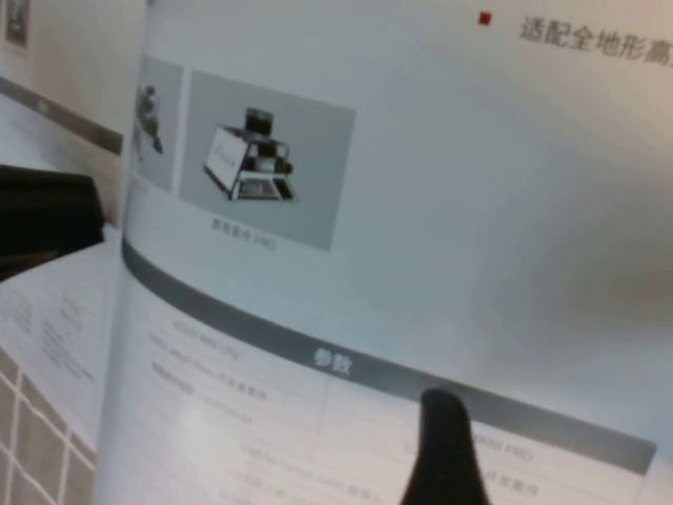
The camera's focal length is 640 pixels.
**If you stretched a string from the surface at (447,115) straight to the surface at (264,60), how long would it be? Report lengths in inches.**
Just about 2.2 in.

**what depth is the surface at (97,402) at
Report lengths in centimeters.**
I'd say 26.6 cm.

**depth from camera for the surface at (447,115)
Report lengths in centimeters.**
Looks like 14.6 cm.

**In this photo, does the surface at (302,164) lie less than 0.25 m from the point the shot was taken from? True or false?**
true

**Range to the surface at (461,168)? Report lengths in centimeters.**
Maybe 14.6 cm.

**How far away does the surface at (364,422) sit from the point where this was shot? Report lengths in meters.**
Estimated at 0.169 m.

